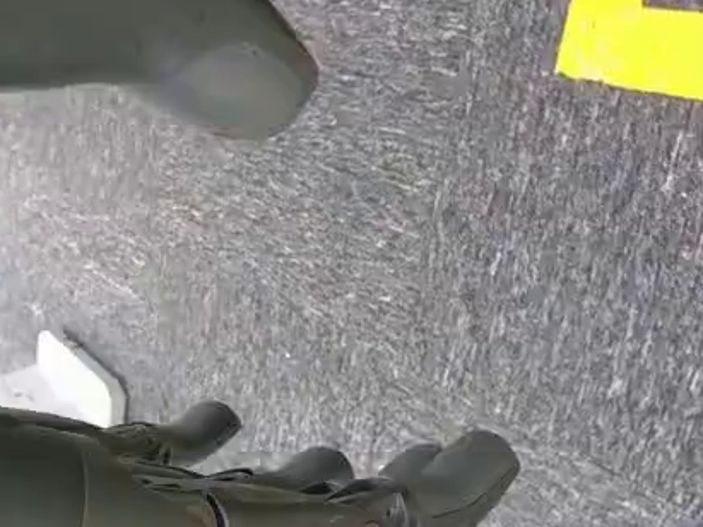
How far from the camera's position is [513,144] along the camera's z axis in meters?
0.652

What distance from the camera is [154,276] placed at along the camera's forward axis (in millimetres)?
1060

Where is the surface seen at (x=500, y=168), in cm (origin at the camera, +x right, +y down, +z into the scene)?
(12.9, -8.3, 66.3)

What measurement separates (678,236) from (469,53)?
24.4 centimetres

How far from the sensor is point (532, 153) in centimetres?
63.9

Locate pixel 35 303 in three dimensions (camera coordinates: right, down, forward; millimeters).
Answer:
(-592, 75, 1347)

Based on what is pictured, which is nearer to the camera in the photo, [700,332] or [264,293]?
[700,332]

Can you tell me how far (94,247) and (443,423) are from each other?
696 mm

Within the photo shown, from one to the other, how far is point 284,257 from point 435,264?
8.50 inches

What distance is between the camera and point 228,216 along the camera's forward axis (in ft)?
3.060

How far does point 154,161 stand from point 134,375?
33.6cm

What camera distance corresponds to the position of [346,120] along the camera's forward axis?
30.85 inches

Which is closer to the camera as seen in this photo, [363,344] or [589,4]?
[589,4]

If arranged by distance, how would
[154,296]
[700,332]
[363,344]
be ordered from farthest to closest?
[154,296] > [363,344] > [700,332]

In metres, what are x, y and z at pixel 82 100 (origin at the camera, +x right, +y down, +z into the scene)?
(-0.423, -0.256, 1.149)

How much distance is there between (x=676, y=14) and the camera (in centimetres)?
55.3

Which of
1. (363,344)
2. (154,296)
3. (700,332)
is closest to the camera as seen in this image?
(700,332)

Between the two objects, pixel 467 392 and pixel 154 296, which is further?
pixel 154 296

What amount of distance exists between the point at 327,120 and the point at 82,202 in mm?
564

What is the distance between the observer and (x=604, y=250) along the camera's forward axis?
1.979ft

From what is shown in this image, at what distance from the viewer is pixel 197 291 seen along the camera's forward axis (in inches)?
39.11

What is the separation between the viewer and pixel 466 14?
0.675 m

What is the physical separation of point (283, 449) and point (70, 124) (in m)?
0.648
